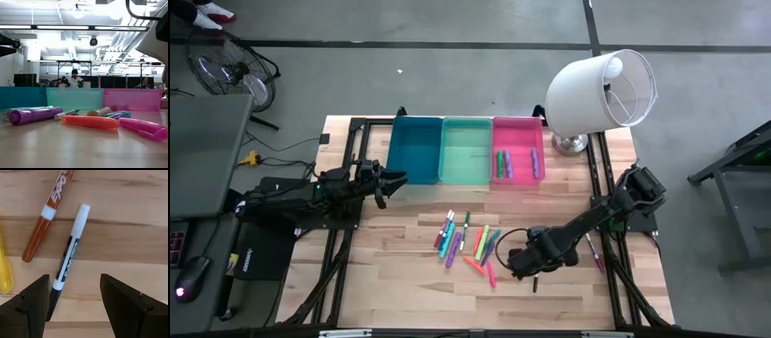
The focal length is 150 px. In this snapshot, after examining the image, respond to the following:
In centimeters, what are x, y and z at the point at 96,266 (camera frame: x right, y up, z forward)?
(1.3, -1.4, 17.0)

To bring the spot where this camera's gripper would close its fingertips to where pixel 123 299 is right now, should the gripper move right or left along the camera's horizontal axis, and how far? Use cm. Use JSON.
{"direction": "right", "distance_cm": 2.4}

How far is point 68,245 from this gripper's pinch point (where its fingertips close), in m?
0.05

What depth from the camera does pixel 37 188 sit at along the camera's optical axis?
12.5 centimetres

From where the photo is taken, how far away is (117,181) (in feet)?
0.46

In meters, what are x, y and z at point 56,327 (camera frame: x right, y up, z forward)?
(-0.036, -0.096, 0.193)

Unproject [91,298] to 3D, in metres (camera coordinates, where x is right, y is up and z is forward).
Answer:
(0.009, -0.055, 0.187)

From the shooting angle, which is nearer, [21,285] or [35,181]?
[35,181]

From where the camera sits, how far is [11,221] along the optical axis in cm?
13.0

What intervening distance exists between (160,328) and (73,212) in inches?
4.45

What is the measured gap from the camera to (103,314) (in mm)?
203

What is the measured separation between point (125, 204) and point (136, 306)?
11.0cm

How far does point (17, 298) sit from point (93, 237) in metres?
0.11

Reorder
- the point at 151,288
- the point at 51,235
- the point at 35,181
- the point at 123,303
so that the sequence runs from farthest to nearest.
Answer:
the point at 151,288, the point at 51,235, the point at 35,181, the point at 123,303

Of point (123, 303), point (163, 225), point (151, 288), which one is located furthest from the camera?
point (151, 288)

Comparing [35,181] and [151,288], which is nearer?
[35,181]

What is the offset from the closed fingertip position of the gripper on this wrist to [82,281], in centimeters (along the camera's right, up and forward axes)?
(0.4, -1.2, 6.4)

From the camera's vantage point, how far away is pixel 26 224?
13.4 centimetres

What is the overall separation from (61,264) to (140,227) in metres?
0.09

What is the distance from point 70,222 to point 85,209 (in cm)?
1.8

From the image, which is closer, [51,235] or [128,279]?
[51,235]

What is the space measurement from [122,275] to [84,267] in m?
0.05

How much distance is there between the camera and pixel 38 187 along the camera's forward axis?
4.92 inches

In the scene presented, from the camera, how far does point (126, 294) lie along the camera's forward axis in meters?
0.08

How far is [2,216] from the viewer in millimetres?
126

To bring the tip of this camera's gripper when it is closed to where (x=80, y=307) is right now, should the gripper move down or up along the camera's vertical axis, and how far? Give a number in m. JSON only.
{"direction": "down", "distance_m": 0.047}

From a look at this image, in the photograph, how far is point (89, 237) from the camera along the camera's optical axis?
15.5 centimetres
